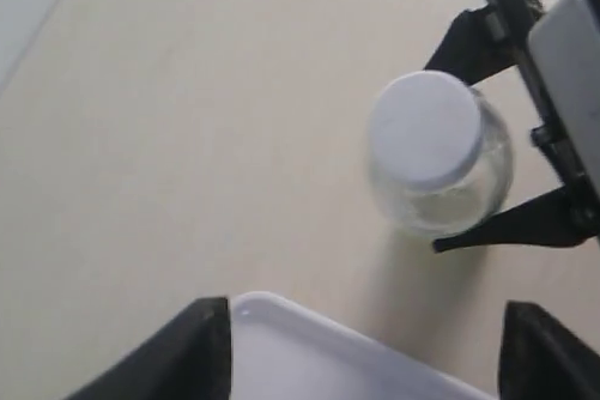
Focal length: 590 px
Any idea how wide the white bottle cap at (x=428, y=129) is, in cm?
Around 3.8 centimeters.

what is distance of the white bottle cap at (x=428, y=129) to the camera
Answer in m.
Around 0.194 meters.

